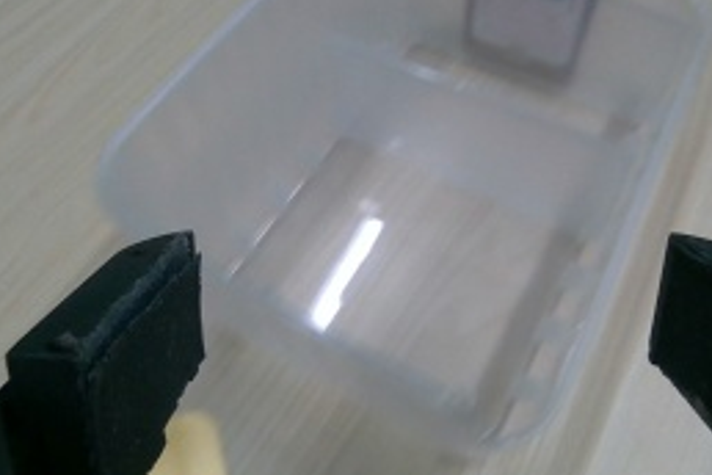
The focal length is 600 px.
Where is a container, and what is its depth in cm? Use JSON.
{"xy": [407, 180], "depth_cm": 27.5}
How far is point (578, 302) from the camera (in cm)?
24.3
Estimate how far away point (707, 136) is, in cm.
28.8
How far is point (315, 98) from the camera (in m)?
0.263
